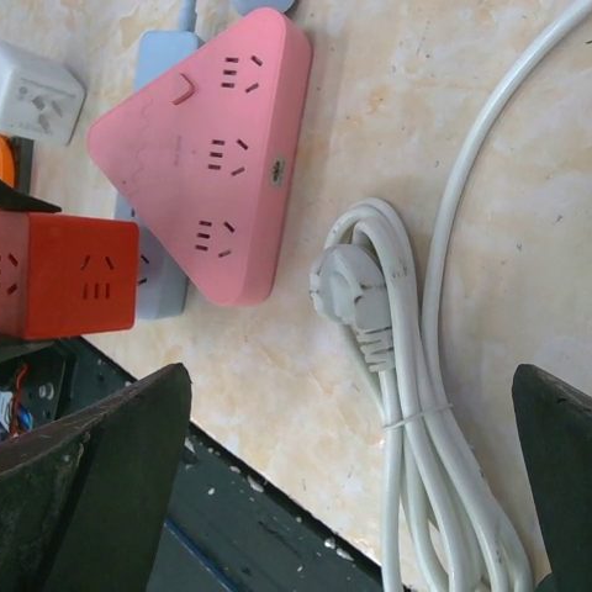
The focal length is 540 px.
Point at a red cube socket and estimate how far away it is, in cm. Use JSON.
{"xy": [56, 259], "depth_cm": 25.0}
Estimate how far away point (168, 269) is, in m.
0.325
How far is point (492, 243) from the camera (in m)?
0.219
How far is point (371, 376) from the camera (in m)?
0.230
